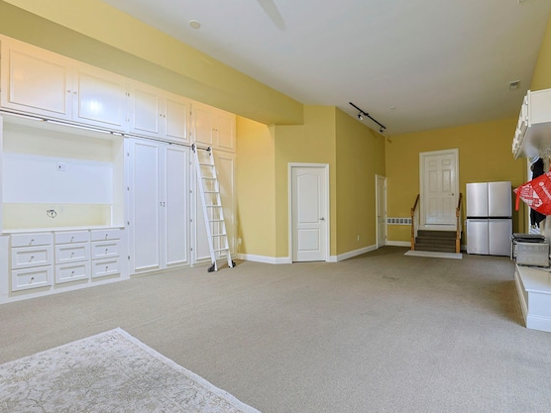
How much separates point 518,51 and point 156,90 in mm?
5351

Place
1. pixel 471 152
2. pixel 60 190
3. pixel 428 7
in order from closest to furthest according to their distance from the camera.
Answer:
pixel 428 7 → pixel 60 190 → pixel 471 152

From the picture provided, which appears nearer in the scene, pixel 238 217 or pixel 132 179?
pixel 132 179

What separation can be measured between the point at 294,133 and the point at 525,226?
17.6ft

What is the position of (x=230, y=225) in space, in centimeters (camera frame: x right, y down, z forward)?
(-94, 39, 626)

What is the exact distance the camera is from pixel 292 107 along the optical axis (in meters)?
5.63

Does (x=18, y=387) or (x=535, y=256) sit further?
(x=535, y=256)

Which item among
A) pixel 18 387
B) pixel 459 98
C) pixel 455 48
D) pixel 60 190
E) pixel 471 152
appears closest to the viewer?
pixel 18 387

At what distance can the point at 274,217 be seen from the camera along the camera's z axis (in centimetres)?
583

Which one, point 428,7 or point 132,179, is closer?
point 428,7

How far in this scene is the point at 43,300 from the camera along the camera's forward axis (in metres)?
3.71

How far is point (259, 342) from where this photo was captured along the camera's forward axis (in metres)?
2.42

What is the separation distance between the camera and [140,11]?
3.10m

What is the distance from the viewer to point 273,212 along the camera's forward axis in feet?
19.2

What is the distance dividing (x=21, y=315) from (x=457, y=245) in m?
7.84

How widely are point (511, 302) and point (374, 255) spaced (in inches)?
138

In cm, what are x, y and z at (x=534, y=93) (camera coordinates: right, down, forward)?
(232, -101, 260)

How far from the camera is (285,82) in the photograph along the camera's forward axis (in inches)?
193

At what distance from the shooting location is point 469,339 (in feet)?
7.85

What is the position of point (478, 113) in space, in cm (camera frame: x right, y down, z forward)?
(446, -205, 641)

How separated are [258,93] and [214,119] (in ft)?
4.83

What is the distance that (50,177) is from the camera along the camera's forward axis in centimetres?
439

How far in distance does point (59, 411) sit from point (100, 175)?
3944 mm
